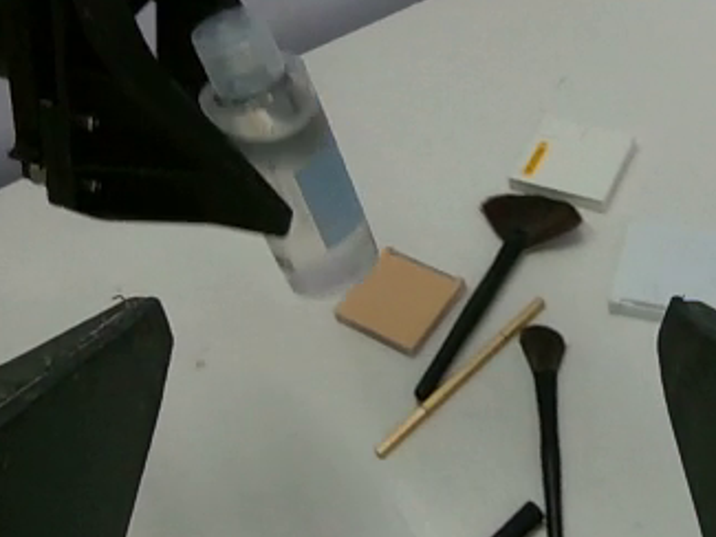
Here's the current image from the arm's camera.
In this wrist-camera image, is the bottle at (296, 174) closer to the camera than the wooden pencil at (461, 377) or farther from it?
Closer

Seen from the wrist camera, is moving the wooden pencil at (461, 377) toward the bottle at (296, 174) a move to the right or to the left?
Left

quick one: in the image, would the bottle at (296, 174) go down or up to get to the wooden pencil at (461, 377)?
Down

